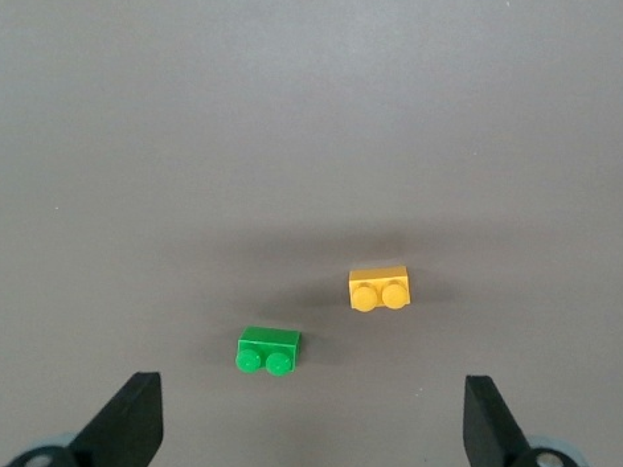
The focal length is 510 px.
Q: If the arm adds an item to the right end of the row formed by the yellow block at (381, 289) and the green brick at (269, 351), which one does it go next to, the green brick at (269, 351) or the yellow block at (381, 289)?
A: the yellow block
Q: Of the two ends of the x-interval covering the green brick at (269, 351) and the yellow block at (381, 289), which, left or right, is set by the green brick at (269, 351)?
A: left
